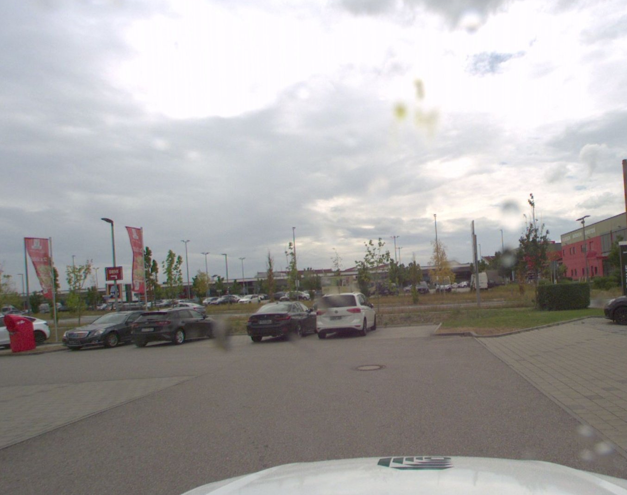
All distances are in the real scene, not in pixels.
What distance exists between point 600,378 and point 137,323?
1683 centimetres

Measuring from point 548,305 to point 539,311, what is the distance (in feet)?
2.46

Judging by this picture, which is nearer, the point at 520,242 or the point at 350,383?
the point at 350,383

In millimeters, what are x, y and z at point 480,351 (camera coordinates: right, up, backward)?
(3948, -2410, -9839)

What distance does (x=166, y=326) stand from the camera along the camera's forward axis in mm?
18500

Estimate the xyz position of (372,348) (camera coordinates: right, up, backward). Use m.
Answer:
(1.68, -2.73, -12.07)

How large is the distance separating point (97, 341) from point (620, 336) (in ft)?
61.5

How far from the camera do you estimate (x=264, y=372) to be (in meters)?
9.30

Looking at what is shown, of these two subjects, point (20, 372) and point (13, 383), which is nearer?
point (13, 383)

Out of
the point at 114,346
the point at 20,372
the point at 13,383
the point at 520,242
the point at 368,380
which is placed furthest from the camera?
the point at 520,242

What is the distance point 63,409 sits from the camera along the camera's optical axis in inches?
280

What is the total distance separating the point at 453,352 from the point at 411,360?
147 centimetres

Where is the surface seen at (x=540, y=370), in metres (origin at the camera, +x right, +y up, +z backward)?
(3.99, -2.13, -7.13)

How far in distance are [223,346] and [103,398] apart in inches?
348

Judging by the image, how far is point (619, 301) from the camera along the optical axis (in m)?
13.0

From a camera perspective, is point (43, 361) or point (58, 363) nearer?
point (58, 363)

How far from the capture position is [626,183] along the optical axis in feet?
50.5

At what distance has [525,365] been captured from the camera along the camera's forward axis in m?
7.69

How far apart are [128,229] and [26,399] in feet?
74.2

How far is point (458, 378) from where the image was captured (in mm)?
7034

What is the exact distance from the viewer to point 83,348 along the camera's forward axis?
21391 mm

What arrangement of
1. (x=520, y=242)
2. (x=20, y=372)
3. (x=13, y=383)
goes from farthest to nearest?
(x=520, y=242), (x=20, y=372), (x=13, y=383)

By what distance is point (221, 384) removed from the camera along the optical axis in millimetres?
8180
